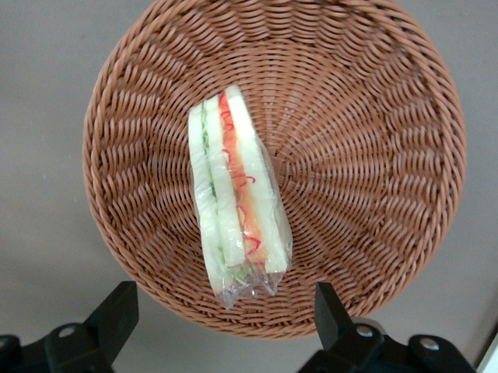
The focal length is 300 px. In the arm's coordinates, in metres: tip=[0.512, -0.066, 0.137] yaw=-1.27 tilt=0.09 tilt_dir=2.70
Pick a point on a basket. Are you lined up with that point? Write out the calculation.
Basket: at (345, 81)
Spot straight below the gripper: (230, 277)
Offset right in the picture ≈ 0.085 m
Offset up in the picture ≈ 0.118 m
Picture right, in the arm's axes = (cos(yaw), sin(yaw)) = (cos(-1.27), sin(-1.27)) = (0.296, -0.955)
Picture up, in the arm's axes = (-sin(yaw), cos(yaw)) = (0.955, 0.296)
Move = offset right × picture right + offset up × picture up = 0.085 × (0.296, -0.955) + 0.118 × (0.955, 0.296) = (0.138, -0.046) m
New position = tip + move = (0.512, -0.066) + (0.138, -0.046) = (0.650, -0.112) m
Distance to move = √(0.138² + (-0.046)²) = 0.145 m
Lined up (within 0.02 m)? 0.145 ≥ 0.02, so no
